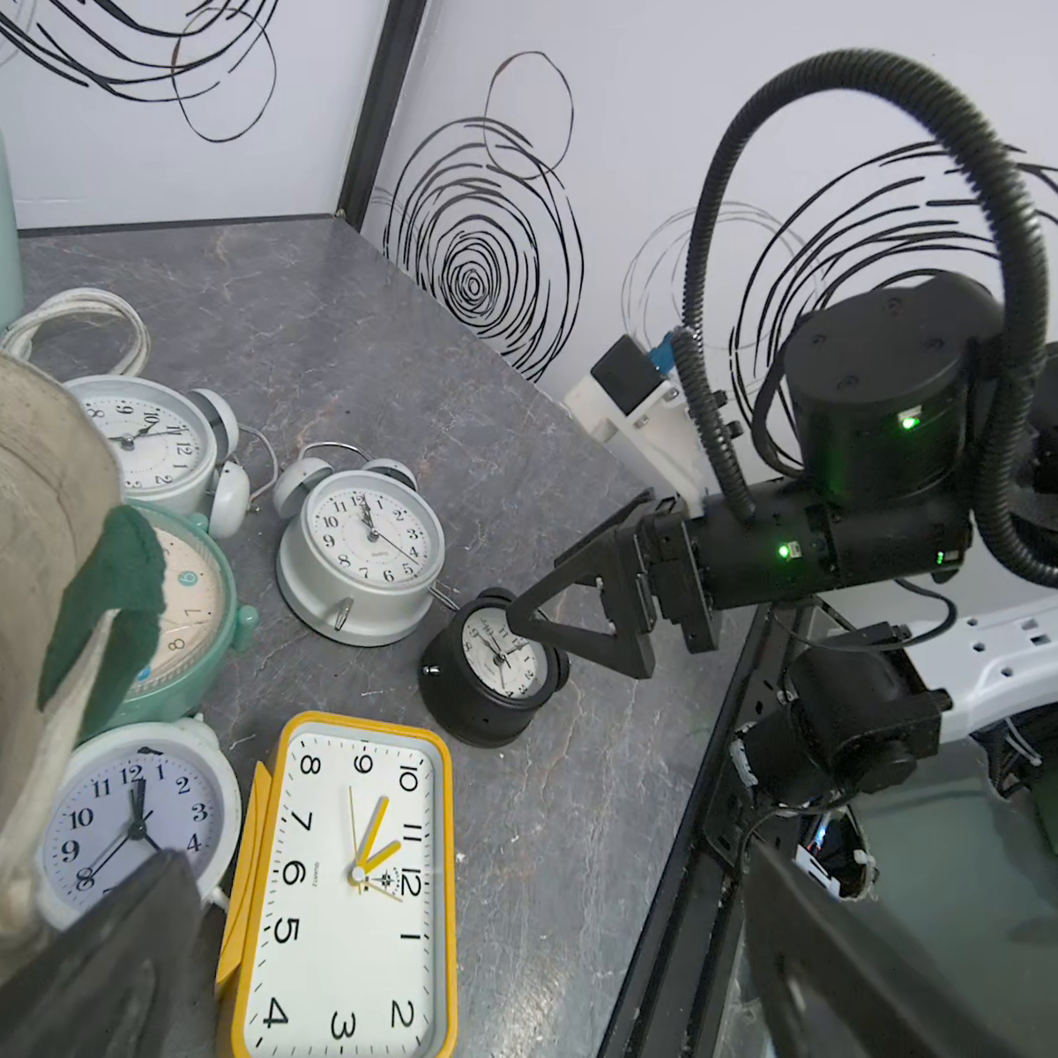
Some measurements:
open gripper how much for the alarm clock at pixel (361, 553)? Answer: 0.114 meters.
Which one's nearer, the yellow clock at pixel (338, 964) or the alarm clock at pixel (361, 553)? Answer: The yellow clock.
